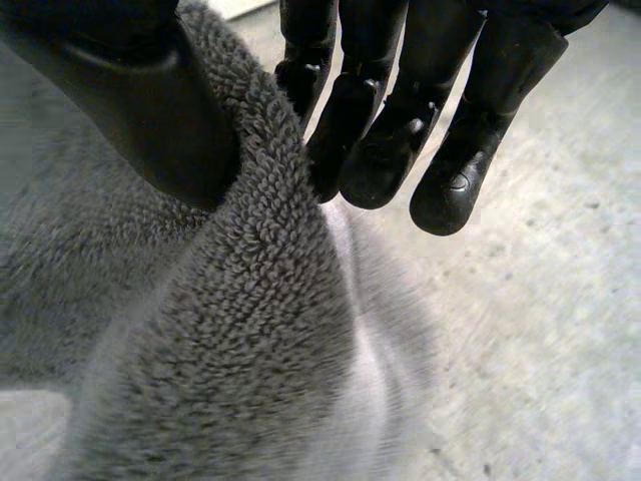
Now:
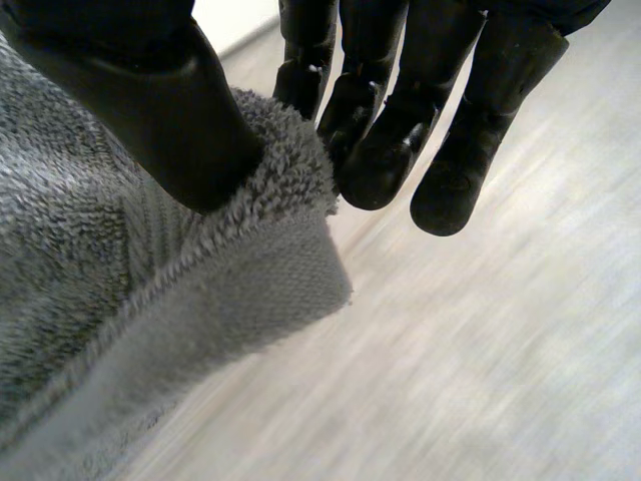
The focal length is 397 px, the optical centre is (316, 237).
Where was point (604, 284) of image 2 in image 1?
[572, 294]
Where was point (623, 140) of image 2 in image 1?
[608, 162]
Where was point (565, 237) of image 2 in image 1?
[542, 246]
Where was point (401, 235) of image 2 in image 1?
[384, 221]
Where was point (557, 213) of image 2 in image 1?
[537, 222]
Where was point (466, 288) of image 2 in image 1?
[441, 280]
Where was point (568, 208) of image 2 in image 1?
[548, 219]
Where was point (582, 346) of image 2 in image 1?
[544, 350]
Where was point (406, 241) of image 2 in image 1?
[388, 227]
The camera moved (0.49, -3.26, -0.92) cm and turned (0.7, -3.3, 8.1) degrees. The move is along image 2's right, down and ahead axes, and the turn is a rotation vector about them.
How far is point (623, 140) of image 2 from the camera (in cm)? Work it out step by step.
Match in image 1: (608, 162)
Lens distortion: small
With the camera's turn undone = (608, 162) rotated by (-0.7, 3.3, -8.1) degrees = (630, 120)
Parallax in y = 120 − 140 = -20 px
Pixels from centre = 120 − 237 = -117 px
Depth = (focal length × move down − pixels from centre × move ahead) ÷ parallax = (397 × (-3.26) − (-117) × (-0.92)) ÷ (-20) = (-1294.22 − 107.64) ÷ (-20) = -1401.86 ÷ (-20) = 70.1 cm
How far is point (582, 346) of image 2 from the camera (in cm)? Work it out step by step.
Match in image 1: (544, 350)
Lens distortion: small
With the camera's turn undone = (544, 350) rotated by (-0.7, 3.3, -8.1) degrees = (591, 323)
Parallax in y = 323 − 346 = -23 px
Pixels from centre = 323 − 237 = 86 px
Depth = (focal length × move down − pixels from centre × move ahead) ÷ parallax = (397 × (-3.26) − 86 × (-0.92)) ÷ (-23) = (-1294.22 − (-79.12)) ÷ (-23) = -1215.1 ÷ (-23) = 52.8 cm
